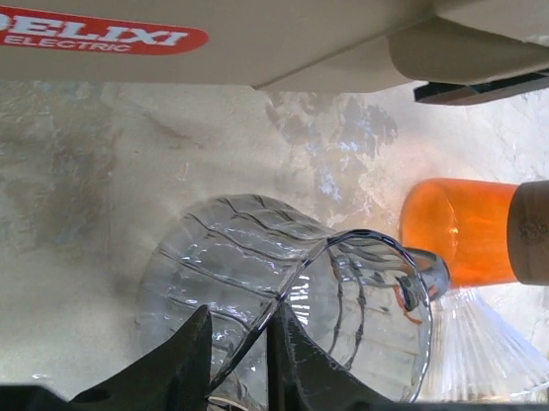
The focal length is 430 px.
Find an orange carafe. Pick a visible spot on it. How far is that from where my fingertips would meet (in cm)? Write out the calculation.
Where the fingertips would meet: pixel (246, 310), depth ≈ 14.8 cm
Orange carafe: pixel (453, 216), depth ≈ 29.7 cm
Ahead = object depth - fingertip depth = 29.7 - 14.8 = 14.9 cm
Right of the fingertips ≈ 13.7 cm
Down from the fingertips ≈ -4.1 cm
Straight-line distance = √(ahead² + right² + down²) = √(14.9² + 13.7² + (-4.1)²) = 20.7 cm
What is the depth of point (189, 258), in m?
0.179
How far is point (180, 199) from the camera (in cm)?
20.9
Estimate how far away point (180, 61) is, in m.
0.160
